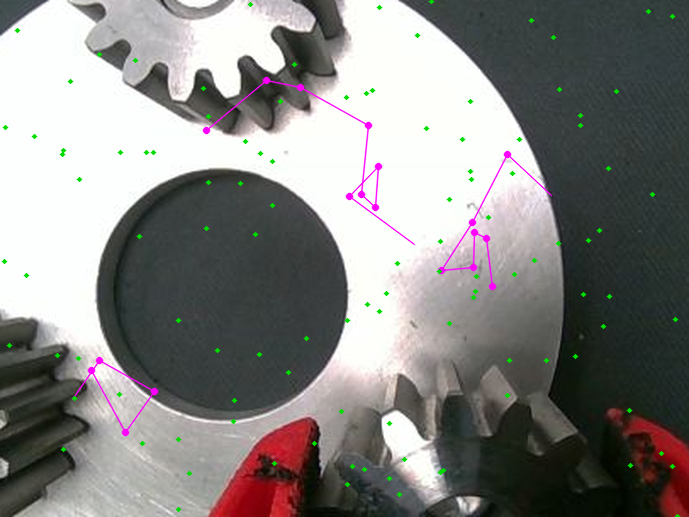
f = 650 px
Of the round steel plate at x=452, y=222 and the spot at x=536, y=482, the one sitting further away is the round steel plate at x=452, y=222.
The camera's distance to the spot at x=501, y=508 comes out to 7.9 centimeters.
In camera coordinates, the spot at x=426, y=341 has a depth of 13.1 centimeters.
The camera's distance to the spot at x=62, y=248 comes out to 13.7 centimeters.
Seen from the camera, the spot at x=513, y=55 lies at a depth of 13.6 centimeters.
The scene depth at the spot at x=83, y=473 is 13.9 centimeters.
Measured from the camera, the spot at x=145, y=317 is 14.4 centimeters away.
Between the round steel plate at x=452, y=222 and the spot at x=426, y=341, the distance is 2.5 centimeters.
